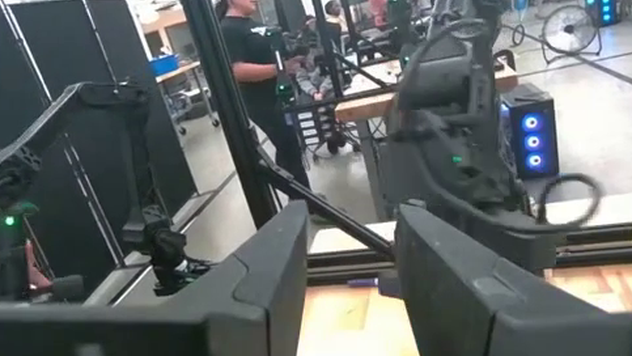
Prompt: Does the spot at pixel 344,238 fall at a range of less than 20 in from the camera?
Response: No

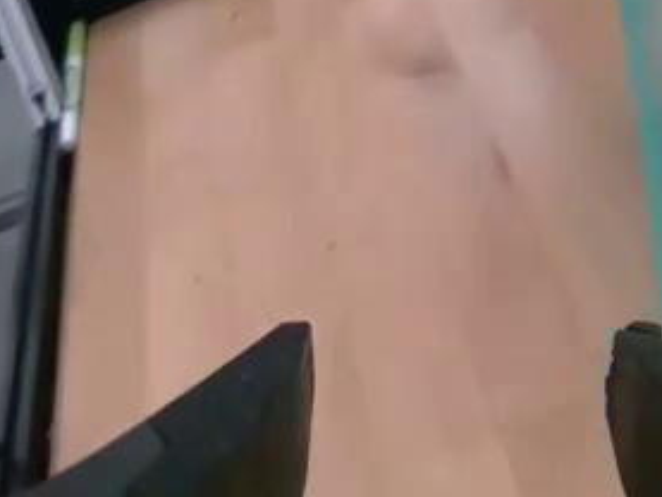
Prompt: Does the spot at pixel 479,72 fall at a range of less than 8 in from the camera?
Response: No

